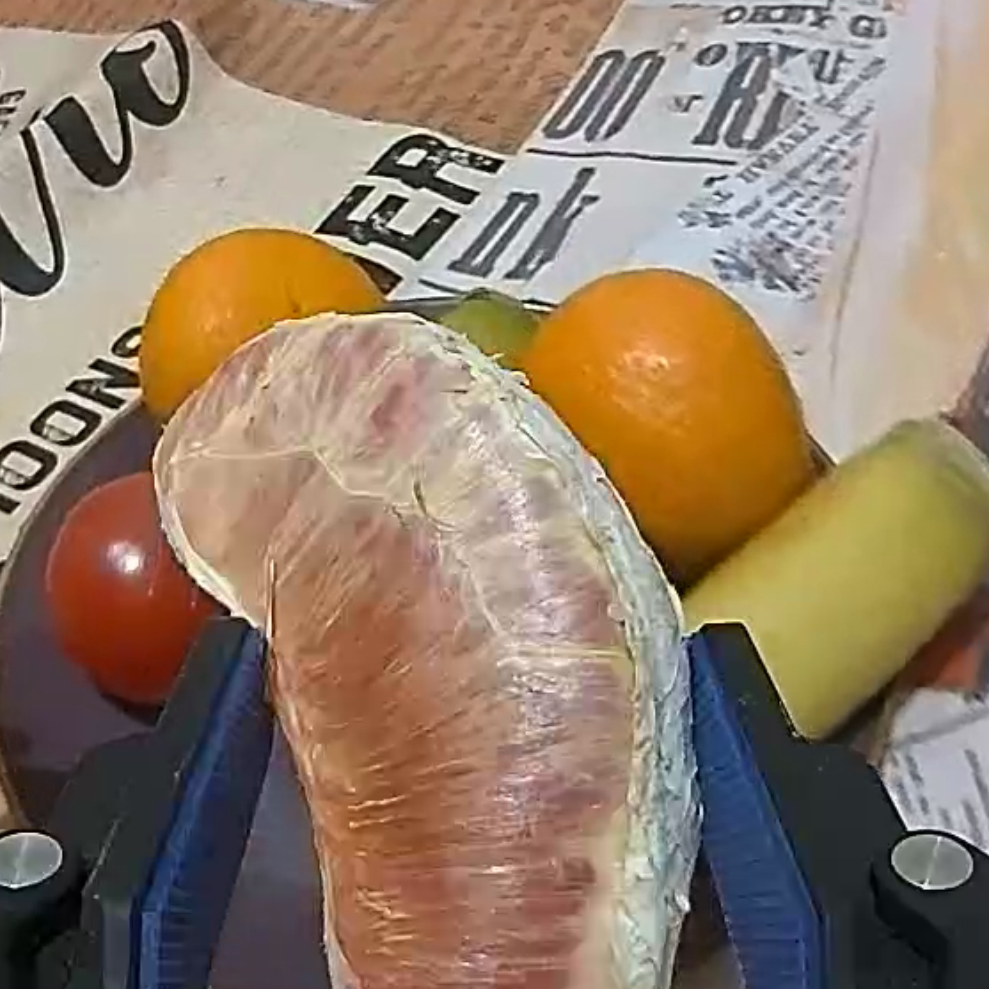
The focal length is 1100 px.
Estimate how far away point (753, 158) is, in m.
0.341
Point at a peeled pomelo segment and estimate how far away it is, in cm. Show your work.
Location: (473, 624)
Opposite edges: (304, 791), (684, 663)
Size in pixels = sqrt((684 - 304)**2 + (791 - 663)**2) = 401 px
Actual size ~ 4.1 cm
Distance = focal length * actual size / size in pixels = 1100 * 4.1 / 401 = 11.2 cm
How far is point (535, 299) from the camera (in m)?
0.317
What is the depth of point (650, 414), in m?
0.206
